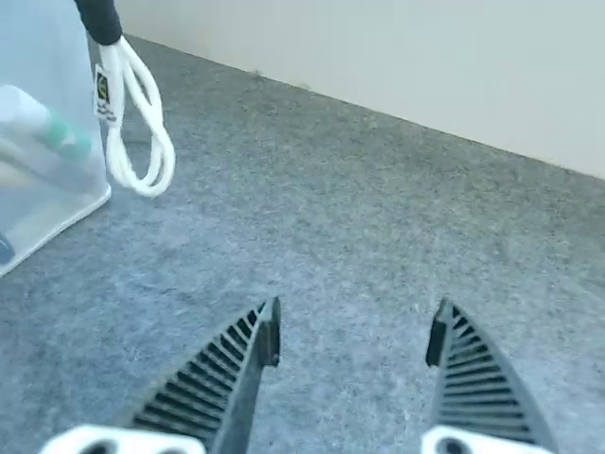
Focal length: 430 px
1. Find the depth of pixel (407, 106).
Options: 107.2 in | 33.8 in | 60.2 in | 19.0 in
19.0 in
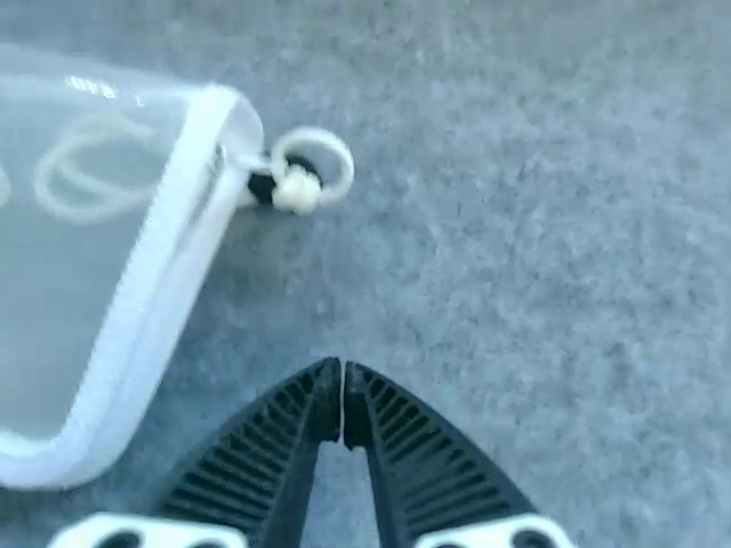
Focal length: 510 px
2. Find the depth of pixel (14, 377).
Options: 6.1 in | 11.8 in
6.1 in
